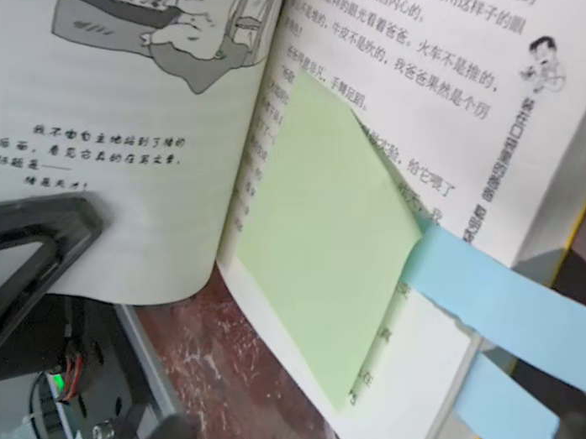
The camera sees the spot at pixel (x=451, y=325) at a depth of 6.3 in.
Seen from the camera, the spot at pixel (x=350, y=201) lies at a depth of 7.2 in.
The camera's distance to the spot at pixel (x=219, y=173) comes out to 8.4 in.
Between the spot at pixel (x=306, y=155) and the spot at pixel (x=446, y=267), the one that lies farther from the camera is the spot at pixel (x=306, y=155).
